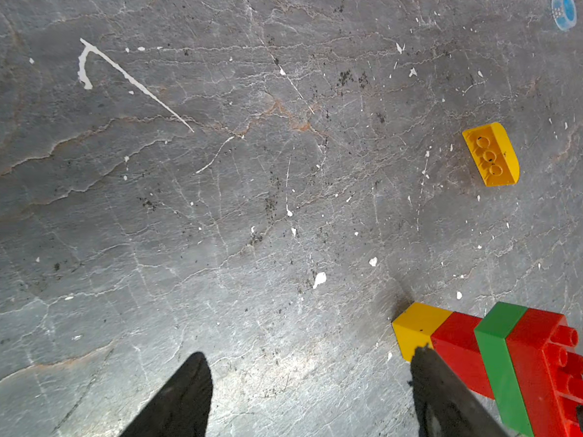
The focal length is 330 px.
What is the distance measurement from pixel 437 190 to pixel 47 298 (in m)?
0.294

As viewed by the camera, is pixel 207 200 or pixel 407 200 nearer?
pixel 207 200

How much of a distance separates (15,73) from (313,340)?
0.220 m

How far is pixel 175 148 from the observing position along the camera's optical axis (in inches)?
7.64

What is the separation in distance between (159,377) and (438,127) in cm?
29.1

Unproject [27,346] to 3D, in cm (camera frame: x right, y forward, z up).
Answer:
(-12.1, 16.5, -5.4)

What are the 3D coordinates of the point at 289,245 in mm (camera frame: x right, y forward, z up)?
(0, 228, -16)

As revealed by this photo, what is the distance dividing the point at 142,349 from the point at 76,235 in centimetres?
6.5

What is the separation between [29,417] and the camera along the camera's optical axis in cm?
16.6

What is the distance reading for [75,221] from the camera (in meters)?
0.173

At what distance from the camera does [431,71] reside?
302 millimetres

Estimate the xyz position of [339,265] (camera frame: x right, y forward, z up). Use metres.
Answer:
(0.036, 0.247, -0.032)

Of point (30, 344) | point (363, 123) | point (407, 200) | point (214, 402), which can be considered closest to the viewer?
point (30, 344)

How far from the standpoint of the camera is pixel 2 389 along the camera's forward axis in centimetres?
16.2

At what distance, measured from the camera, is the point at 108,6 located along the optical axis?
17.8 cm

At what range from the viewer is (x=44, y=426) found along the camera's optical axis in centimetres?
16.9

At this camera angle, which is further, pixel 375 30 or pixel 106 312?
pixel 375 30

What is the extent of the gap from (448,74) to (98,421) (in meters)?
0.370

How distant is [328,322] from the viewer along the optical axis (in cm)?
24.2

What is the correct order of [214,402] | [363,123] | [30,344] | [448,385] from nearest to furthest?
[448,385], [30,344], [214,402], [363,123]

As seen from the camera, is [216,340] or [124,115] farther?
[216,340]

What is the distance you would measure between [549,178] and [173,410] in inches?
19.58

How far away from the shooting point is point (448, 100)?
1.029 ft
